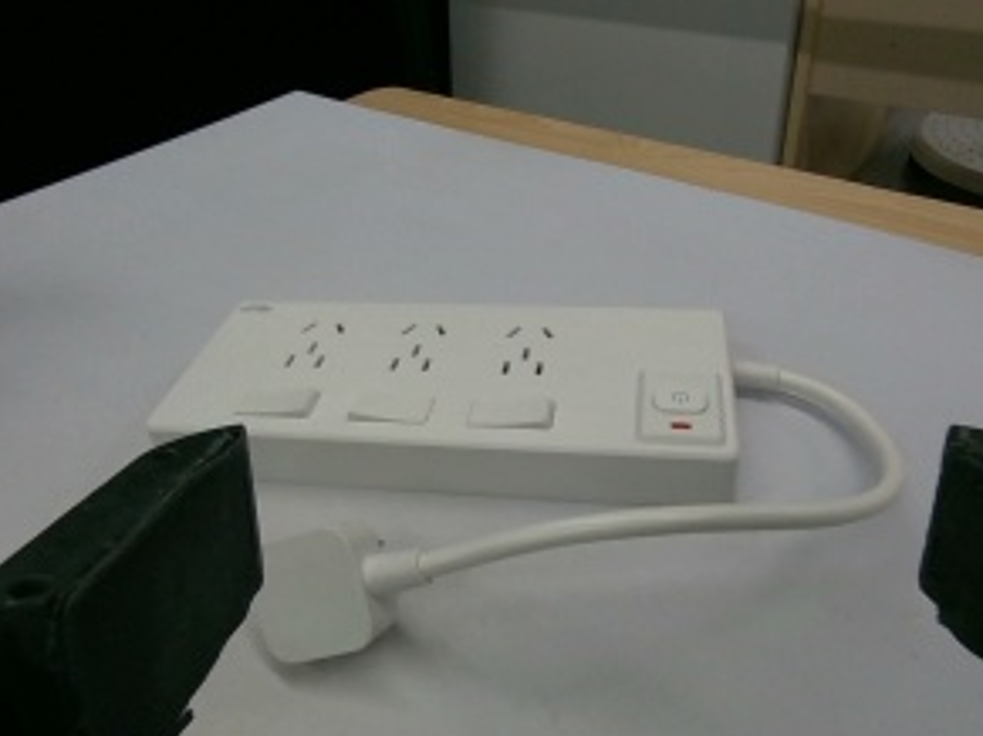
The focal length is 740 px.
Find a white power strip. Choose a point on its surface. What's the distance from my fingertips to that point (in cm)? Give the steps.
Where the fingertips would meet: at (580, 447), depth ≈ 11.2 cm
White power strip: at (491, 400), depth ≈ 26.3 cm
Forward = object depth − fingertip depth = 26.3 − 11.2 = 15.1 cm
Right of the fingertips ≈ -2.0 cm
Down from the fingertips ≈ -0.8 cm
Total distance = √(forward² + right² + down²) = √(15.1² + (-2.0)² + (-0.8)²) = 15.3 cm
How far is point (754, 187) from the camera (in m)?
0.48
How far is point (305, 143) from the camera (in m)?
0.55
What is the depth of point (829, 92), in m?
1.36
